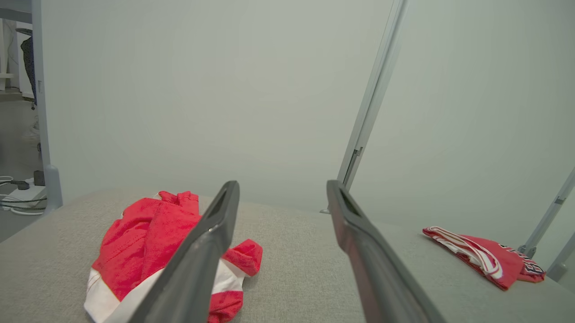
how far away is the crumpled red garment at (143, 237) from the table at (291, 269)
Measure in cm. The actual distance between the table at (291, 269) and the crumpled red garment at (143, 237) is close to 19.5cm.
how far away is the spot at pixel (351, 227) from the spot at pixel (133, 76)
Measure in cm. The actual distance between the spot at pixel (133, 76) and the spot at pixel (351, 227) is close to 76.4cm.
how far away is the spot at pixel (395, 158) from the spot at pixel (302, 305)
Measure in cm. The actual distance between the spot at pixel (302, 305) and the spot at pixel (395, 158) is close to 70.0cm.
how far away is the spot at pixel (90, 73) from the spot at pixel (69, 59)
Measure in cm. The actual distance between the spot at pixel (69, 59) and the spot at pixel (90, 73) is close to 6.1cm.
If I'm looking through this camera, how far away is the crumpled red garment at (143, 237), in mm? The estimated depth of the crumpled red garment at (143, 237) from the camera is 255mm.
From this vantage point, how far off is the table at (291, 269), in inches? The table at (291, 269) lies at roughly 12.4in from the camera.
